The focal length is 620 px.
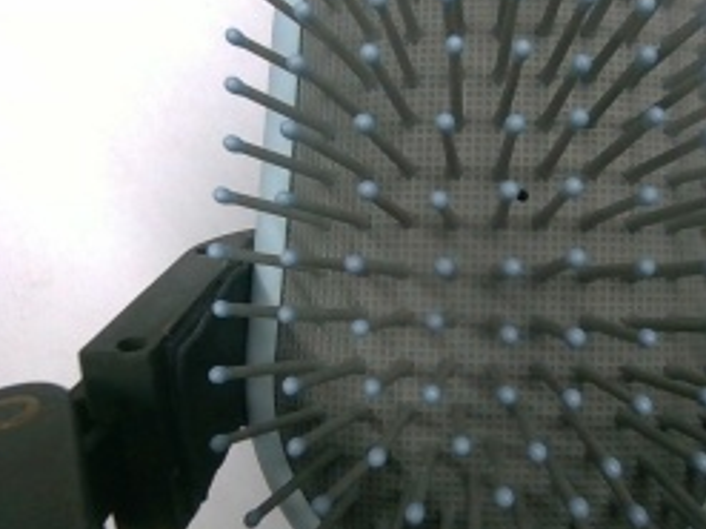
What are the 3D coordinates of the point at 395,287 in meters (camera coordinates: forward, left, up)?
(0.081, -0.006, -0.003)

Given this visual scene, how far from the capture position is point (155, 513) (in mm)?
66

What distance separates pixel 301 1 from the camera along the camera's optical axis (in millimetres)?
85

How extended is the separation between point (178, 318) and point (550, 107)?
52mm

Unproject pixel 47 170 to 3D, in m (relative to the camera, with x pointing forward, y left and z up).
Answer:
(0.144, 0.065, 0.020)

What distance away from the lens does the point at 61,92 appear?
0.15m

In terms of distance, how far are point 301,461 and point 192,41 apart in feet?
0.33

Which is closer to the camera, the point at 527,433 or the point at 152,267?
the point at 527,433

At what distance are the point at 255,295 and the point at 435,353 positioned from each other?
24mm

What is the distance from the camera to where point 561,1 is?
0.255 feet

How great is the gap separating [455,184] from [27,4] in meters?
0.12

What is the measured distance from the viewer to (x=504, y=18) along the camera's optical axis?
0.07 m

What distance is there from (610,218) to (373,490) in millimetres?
47

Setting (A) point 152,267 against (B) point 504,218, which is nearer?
(B) point 504,218

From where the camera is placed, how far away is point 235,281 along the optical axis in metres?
0.08

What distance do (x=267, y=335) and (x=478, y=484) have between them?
3.2cm

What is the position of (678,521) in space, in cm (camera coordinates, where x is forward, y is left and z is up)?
(7.5, -4.2, -3.3)

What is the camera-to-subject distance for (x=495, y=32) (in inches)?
3.18

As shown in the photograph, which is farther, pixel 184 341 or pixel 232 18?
pixel 232 18

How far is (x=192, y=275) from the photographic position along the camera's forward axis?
0.07 meters

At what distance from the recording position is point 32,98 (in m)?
0.15
